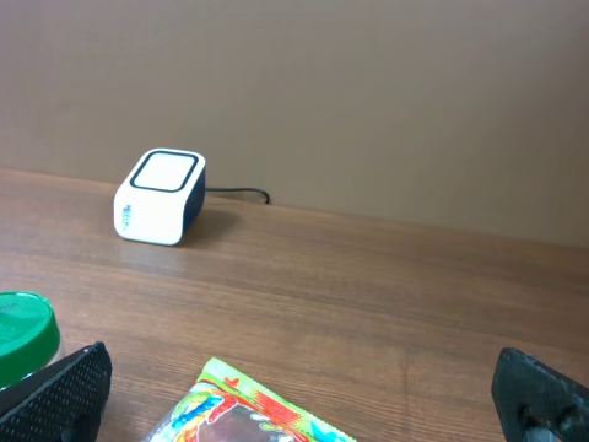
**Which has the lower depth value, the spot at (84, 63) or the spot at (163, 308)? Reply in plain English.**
The spot at (163, 308) is closest.

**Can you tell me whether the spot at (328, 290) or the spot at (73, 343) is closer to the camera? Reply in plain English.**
The spot at (73, 343), it seems.

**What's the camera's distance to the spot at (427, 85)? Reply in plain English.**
Around 529 mm.

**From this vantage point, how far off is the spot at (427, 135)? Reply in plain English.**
Somewhere near 559 mm.

